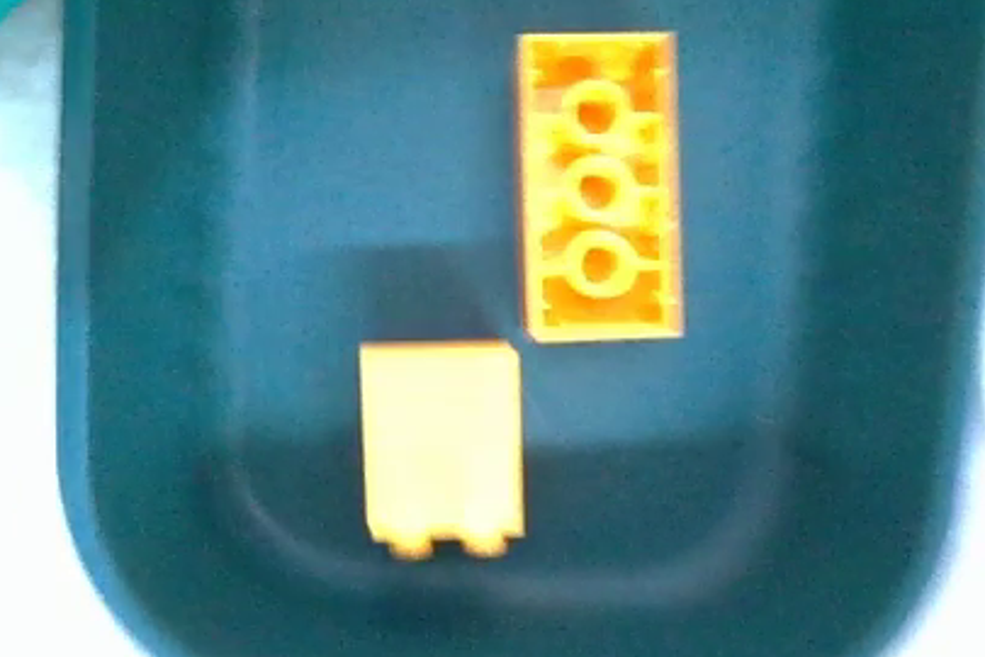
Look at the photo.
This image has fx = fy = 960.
i wonder if the yellow lego at [597, 93] is wider than 5.5 centimetres -> nope
Measure longest side of the yellow lego at [597, 93]. Roughly is fine. Reply in plain English. -> Best guess, 7 centimetres.
What is the distance between the camera and the yellow lego at [597, 93]? Roughly is fine. Reply in plain English. -> 20 centimetres.
